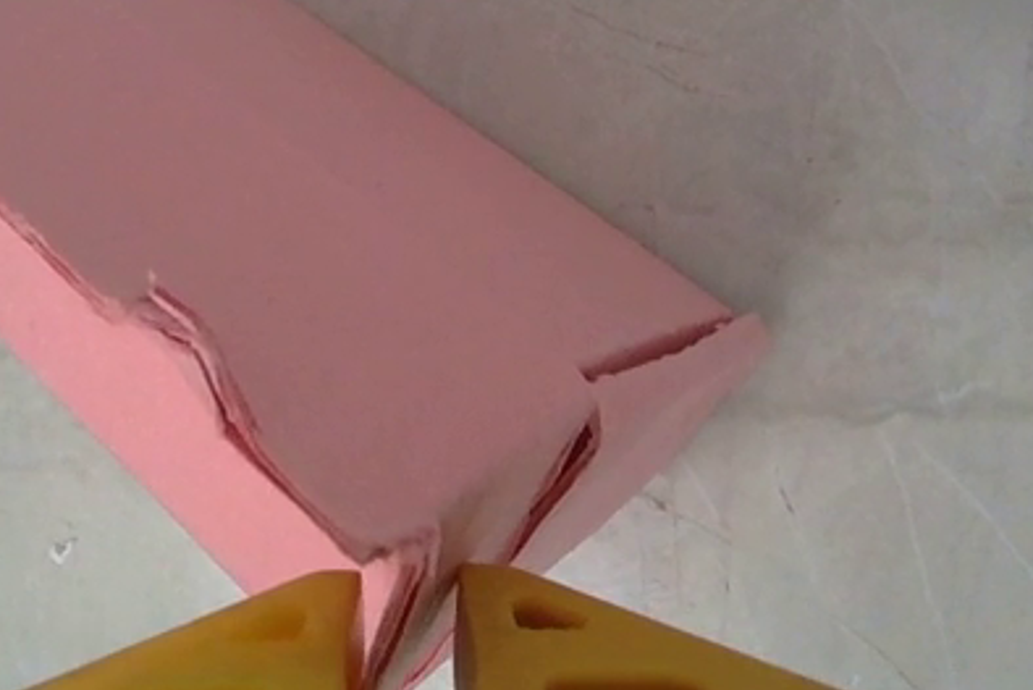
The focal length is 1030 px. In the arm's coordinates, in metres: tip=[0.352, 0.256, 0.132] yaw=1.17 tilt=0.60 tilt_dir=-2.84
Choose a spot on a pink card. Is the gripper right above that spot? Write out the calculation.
Pink card: pixel (360, 345)
Spot straight below the gripper: (650, 407)
Error right in the image ≈ -0.001 m
Error up in the image ≈ 0.027 m
Image right, in the arm's axes = (cos(yaw), sin(yaw)) = (cos(1.17), sin(1.17)) = (0.390, 0.921)
Image up, in the arm's axes = (-sin(yaw), cos(yaw)) = (-0.921, 0.390)
Move = error right × image right + error up × image up = -0.001 × (0.390, 0.921) + 0.027 × (-0.921, 0.390) = (-0.025, 0.010) m
New position = tip + move = (0.352, 0.256) + (-0.025, 0.010) = (0.327, 0.266) m
Distance to move = √((-0.025)² + 0.010²) = 0.027 m
Lined up (within 0.02 m)? 0.027 ≥ 0.02, so no
